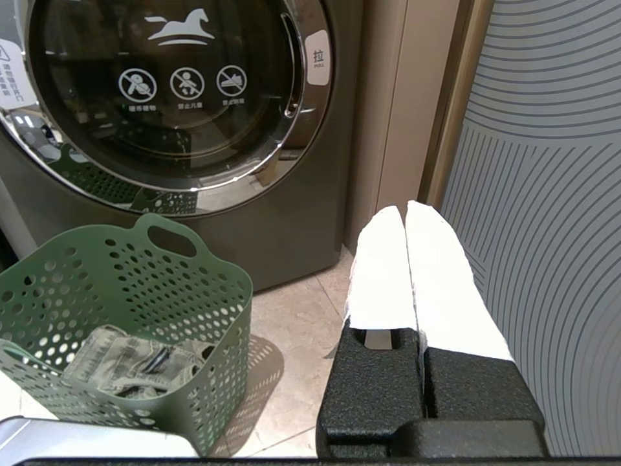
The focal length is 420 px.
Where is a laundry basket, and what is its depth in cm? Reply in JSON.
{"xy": [114, 285], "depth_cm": 85.5}
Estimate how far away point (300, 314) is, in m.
1.067
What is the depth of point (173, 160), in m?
0.773
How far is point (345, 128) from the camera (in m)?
0.929
